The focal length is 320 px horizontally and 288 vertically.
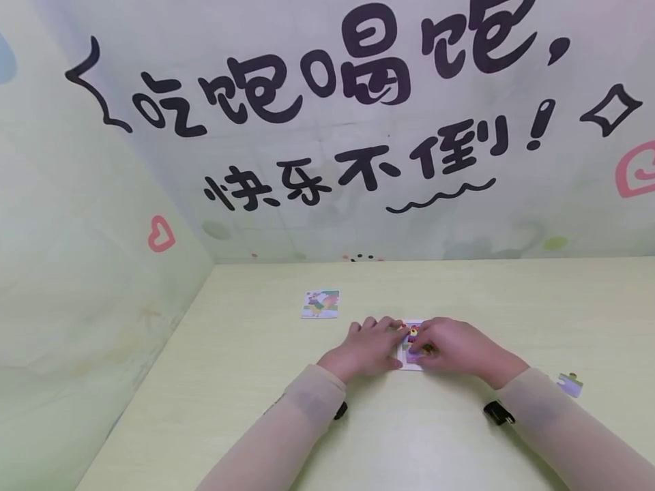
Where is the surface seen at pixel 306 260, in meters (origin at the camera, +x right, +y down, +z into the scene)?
(-0.051, 0.040, 0.773)

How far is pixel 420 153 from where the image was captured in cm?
50.9

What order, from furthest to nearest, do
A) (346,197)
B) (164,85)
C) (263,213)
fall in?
(263,213) → (346,197) → (164,85)

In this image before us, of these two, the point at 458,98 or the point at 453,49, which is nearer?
the point at 453,49

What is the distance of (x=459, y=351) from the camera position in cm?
45.4

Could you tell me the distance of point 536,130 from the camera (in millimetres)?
467

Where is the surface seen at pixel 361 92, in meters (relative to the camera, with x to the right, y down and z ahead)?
(0.049, -0.243, 0.453)

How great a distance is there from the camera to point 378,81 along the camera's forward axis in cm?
43.8

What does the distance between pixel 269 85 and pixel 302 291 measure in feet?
1.477

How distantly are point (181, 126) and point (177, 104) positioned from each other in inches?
1.59

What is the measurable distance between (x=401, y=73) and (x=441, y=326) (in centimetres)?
40.9

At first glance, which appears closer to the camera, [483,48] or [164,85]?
[483,48]

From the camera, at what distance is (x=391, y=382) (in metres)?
0.510

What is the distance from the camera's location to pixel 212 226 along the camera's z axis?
738 millimetres

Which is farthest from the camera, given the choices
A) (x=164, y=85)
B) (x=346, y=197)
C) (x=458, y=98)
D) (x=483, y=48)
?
(x=346, y=197)

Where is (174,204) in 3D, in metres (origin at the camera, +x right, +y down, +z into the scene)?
(-0.315, -0.095, 0.670)

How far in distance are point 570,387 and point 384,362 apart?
275mm

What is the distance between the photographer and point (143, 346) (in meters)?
0.610

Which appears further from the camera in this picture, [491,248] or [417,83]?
[491,248]

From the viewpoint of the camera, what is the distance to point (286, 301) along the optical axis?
2.314 ft

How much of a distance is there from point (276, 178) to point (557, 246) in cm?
58.5

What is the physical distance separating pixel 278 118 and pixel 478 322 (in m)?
0.526

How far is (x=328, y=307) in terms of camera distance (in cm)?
66.6
